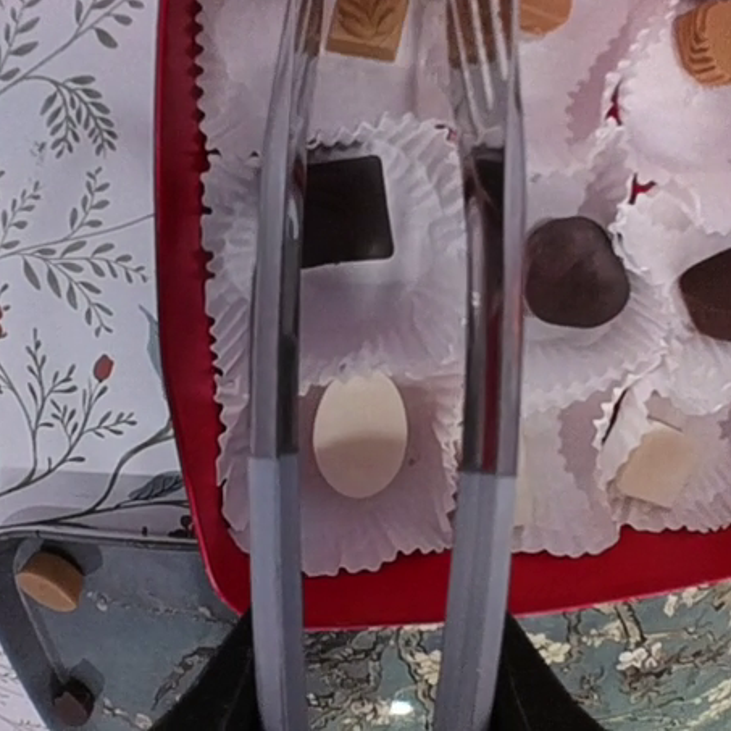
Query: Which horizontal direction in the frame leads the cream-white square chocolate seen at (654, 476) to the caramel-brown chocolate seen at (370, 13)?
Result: left
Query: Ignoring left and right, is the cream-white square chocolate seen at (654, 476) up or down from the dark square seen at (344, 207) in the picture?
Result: down
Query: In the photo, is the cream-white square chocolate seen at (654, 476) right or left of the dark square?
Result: right
